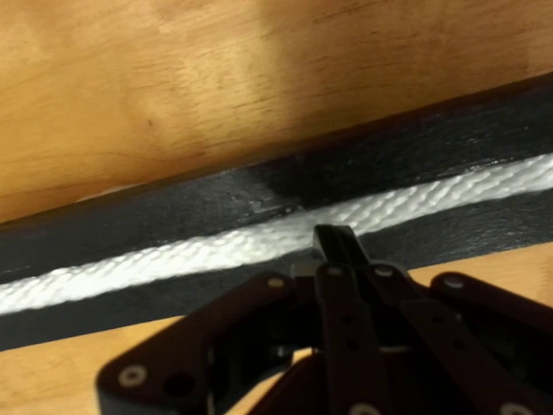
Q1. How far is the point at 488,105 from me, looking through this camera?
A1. approx. 15.8 cm

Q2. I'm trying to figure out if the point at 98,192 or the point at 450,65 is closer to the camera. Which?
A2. the point at 450,65

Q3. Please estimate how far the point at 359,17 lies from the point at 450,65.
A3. approx. 4.9 cm

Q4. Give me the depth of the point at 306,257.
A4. approx. 18.7 cm

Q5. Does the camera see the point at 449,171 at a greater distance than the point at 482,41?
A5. no

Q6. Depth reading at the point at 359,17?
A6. approx. 19.5 cm

